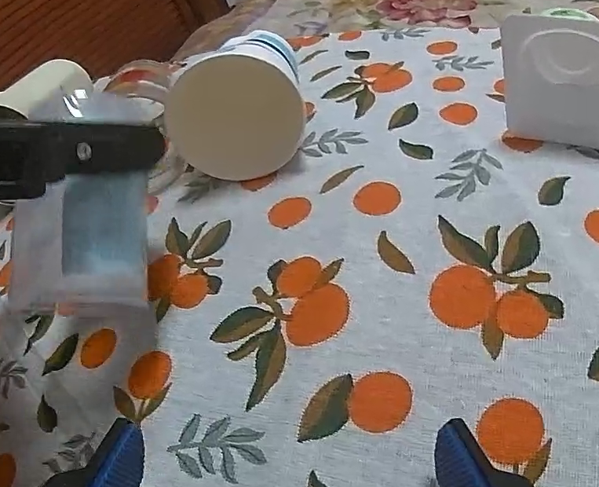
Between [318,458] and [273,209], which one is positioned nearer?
[318,458]

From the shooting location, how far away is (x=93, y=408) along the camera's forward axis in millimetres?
181

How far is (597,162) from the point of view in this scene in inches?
7.48

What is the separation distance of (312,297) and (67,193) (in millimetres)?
99

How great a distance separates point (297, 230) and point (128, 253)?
0.077m

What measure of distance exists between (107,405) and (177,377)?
3.5cm

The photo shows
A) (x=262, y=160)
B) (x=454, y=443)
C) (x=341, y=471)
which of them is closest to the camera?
(x=454, y=443)

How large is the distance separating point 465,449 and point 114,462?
0.077 meters

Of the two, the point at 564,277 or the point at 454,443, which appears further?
the point at 564,277

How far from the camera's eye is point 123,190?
0.554ft

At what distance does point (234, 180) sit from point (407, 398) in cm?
15.3

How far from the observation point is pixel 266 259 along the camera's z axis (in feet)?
0.688

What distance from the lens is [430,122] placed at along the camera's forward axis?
0.243 meters

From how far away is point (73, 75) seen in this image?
38.2cm

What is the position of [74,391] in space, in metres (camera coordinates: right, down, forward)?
(-0.101, 0.064, 0.191)

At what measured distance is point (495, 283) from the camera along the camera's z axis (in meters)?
0.165

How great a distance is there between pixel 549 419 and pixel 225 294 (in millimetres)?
136

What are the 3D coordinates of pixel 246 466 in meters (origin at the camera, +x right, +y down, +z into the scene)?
(-0.017, 0.072, 0.145)

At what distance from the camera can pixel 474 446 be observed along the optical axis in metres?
0.098

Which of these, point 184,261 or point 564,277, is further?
point 184,261

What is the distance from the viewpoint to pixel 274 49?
0.245 m

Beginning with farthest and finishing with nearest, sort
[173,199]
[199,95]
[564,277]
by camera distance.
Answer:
[173,199], [199,95], [564,277]

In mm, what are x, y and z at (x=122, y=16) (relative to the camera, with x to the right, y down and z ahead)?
(-454, -607, 1112)
